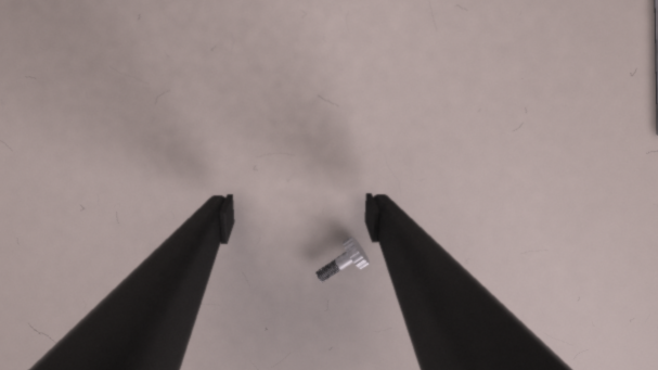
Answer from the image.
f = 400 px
1. Would the tool's pointing direction hit within 0.022 m of the bolt? Reply YES or NO.
NO
2. Would the tool's pointing direction hit within 0.012 m of the spot at <310, 130>? Reply YES or NO.
NO
3. For the TCP to reach the spot at <313, 366>, what translation is needed in the TCP frame? No need to be exact.
0.01 m to the right, 0.09 m down, 0.01 m forward
4. Looking at the image, how far left or right of the fingertips is the spot at <645, 93>? No need to be exact.
0.15 m to the right
5. need the TCP aimed at the spot at <645, 93>, camera frame up or down?
up
6. Still short of the spot at <310, 130> after the jaws advance 0.03 m straight ahead? Reply YES or NO.
NO
